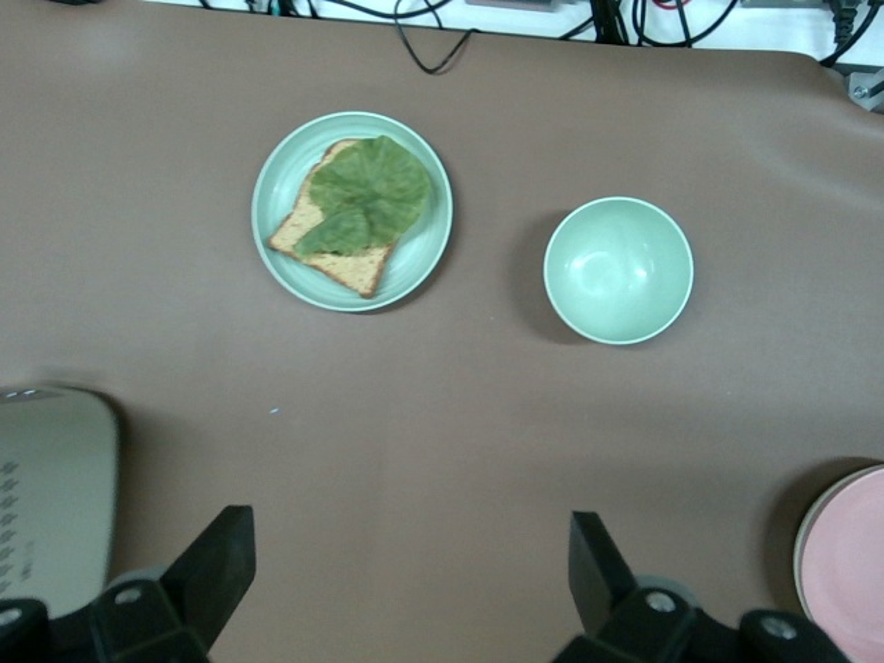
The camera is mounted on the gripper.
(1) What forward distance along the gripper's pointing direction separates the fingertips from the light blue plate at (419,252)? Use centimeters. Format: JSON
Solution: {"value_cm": 38}
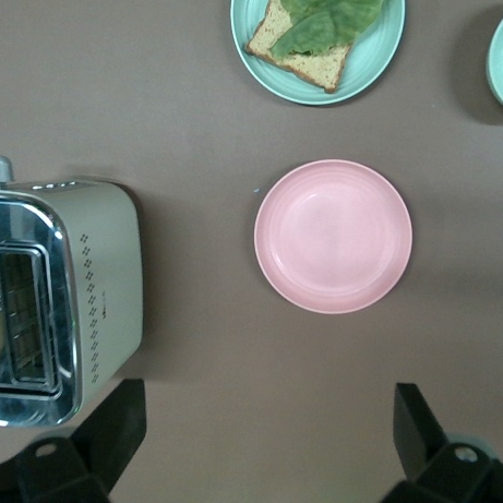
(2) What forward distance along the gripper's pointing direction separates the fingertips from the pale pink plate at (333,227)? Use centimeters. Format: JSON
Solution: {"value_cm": 40}
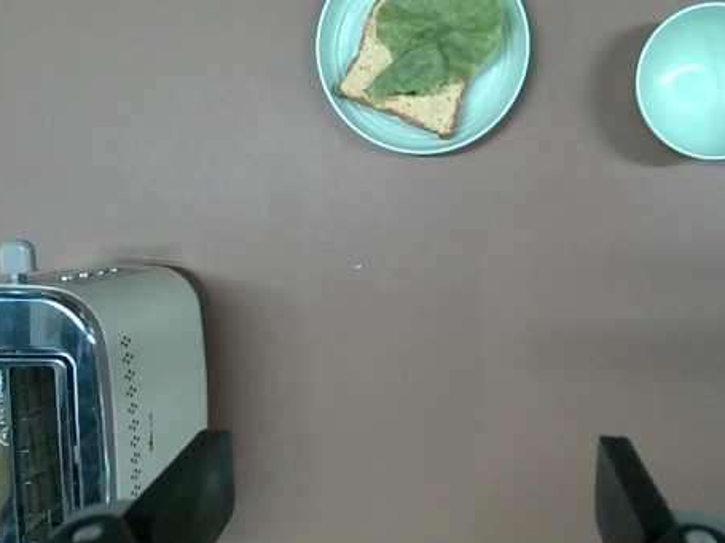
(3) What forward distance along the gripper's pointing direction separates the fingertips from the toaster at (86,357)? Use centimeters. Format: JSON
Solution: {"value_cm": 28}
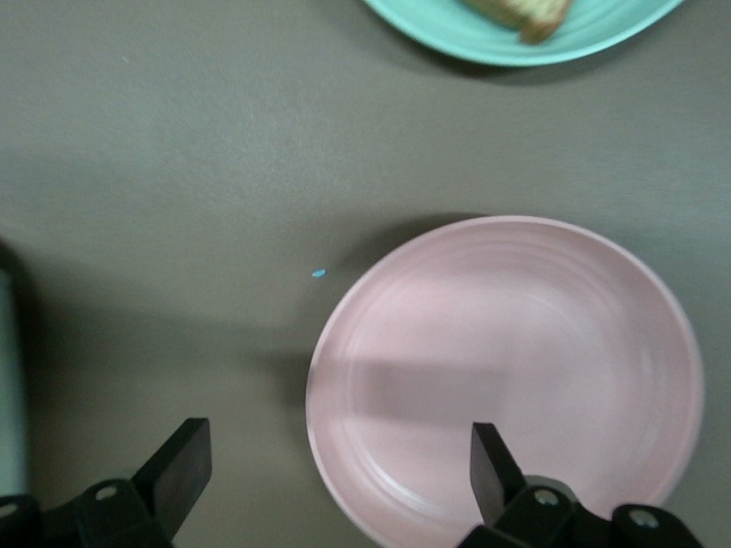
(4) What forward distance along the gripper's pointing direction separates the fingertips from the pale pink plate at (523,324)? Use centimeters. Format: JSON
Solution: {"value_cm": 8}
